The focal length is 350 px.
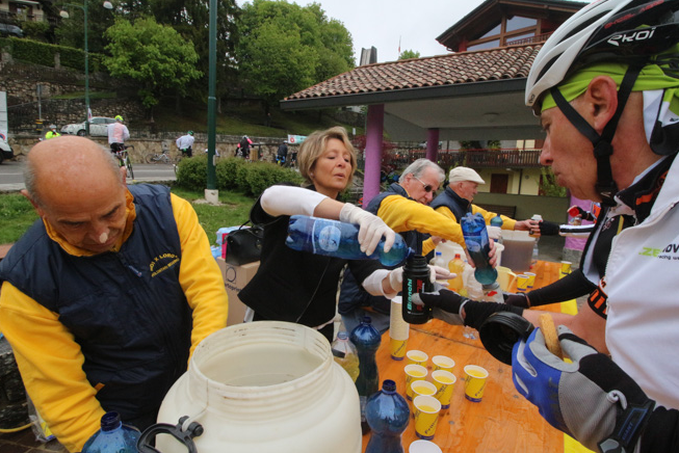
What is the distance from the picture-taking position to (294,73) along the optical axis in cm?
4038

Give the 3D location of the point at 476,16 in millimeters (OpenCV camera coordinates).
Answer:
(6767, -10390, 17369)

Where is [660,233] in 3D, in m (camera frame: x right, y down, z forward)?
(0.92, 0.02, 1.01)

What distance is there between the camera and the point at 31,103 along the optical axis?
85.3 feet

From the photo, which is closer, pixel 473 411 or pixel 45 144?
pixel 45 144

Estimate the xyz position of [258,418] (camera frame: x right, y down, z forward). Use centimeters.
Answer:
(-19, 44, 81)

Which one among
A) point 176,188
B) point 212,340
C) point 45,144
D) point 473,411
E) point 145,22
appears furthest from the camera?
point 145,22

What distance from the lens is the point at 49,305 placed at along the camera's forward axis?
4.75 feet

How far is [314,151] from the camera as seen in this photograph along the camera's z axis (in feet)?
7.22

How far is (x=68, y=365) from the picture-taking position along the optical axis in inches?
58.4

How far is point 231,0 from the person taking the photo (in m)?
38.6

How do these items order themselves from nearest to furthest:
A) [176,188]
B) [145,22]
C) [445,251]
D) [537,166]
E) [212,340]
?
[212,340], [445,251], [176,188], [537,166], [145,22]

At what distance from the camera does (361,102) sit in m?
9.67

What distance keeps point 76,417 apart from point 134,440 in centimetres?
58

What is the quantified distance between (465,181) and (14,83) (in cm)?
3691

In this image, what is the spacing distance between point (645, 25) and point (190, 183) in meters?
12.6

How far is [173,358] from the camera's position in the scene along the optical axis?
1.77 m

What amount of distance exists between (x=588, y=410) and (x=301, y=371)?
0.81m

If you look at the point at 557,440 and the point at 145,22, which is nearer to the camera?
the point at 557,440

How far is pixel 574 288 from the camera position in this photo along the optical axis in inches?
83.2

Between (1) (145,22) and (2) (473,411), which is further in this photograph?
(1) (145,22)

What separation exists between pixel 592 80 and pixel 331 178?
52.8 inches

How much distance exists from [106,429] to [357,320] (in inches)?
81.5
